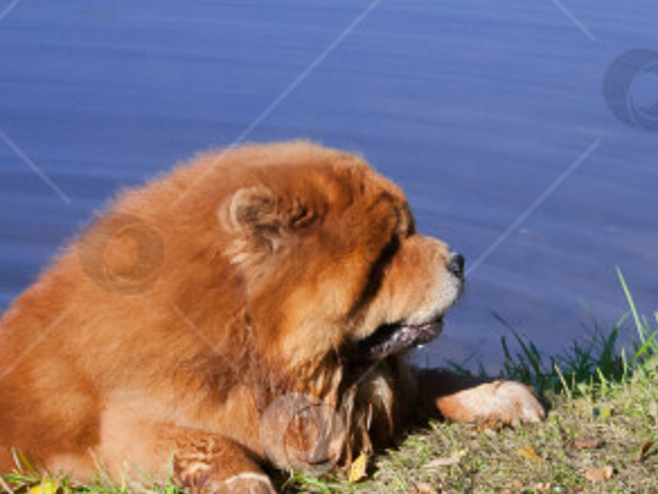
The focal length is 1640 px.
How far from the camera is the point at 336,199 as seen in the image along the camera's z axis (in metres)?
4.65

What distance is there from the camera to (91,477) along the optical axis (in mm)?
4867

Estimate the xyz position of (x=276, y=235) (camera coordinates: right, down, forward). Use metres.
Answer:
(-0.15, -0.03, 4.57)

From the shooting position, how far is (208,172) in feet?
15.7

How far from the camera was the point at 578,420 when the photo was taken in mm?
5366

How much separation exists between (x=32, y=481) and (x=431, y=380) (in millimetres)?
1416

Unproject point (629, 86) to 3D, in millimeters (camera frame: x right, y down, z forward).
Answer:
(1994, -1060, 10769)

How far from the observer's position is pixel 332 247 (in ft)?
15.1

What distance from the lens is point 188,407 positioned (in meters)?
4.69

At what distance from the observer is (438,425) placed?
5.35m

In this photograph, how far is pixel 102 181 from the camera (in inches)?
362

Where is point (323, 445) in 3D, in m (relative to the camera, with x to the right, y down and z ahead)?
(-0.02, 0.59, 4.85)

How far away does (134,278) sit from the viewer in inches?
184
